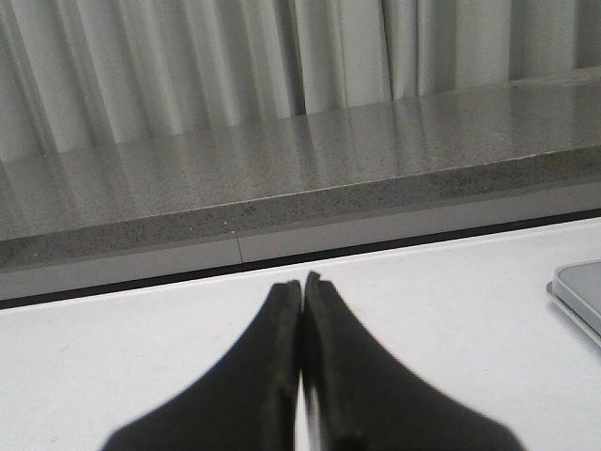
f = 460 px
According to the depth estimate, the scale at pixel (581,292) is 388 mm from the camera.
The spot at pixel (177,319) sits 514 mm from the camera.
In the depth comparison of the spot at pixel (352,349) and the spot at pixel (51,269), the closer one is the spot at pixel (352,349).
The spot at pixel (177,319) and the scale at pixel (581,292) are 397 mm apart.
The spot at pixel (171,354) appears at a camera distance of 457 mm.
